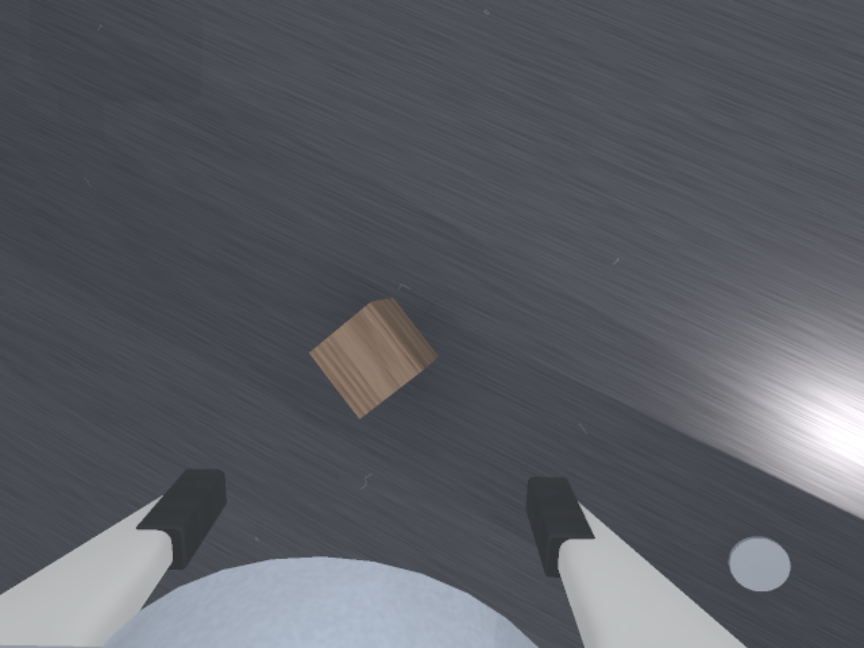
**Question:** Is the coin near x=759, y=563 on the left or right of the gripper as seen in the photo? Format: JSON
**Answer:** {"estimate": "right"}

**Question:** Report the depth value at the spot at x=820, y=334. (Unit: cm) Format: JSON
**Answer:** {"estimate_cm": 20.3}

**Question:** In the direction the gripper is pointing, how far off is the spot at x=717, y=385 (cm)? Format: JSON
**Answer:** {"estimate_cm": 8.5}

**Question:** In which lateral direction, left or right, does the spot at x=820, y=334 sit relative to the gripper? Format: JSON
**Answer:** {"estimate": "right"}

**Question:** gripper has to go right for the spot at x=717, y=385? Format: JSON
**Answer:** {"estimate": true}

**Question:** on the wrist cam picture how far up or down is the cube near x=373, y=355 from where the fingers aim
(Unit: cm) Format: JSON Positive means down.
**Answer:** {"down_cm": -0.8}

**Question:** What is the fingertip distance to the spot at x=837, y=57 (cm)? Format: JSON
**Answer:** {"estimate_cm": 21.5}

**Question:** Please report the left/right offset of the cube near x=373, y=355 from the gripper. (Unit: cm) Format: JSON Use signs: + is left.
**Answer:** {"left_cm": 0.9}

